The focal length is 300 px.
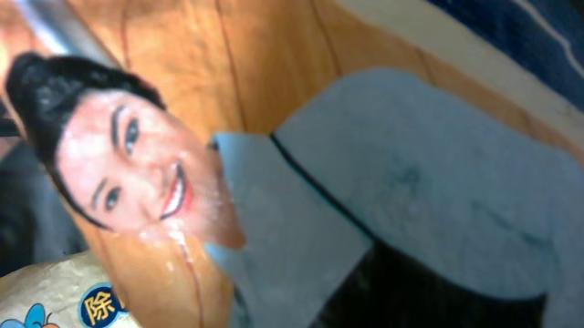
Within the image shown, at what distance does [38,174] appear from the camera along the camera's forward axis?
0.141 meters

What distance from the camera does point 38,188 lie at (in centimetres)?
14.3

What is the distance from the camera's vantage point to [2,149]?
0.123 metres

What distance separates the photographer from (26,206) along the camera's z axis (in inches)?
5.69

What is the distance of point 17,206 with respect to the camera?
0.143 metres

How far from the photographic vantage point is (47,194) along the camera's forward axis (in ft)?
0.476

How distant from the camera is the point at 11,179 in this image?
0.136m

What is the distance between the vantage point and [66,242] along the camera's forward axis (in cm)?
15.4
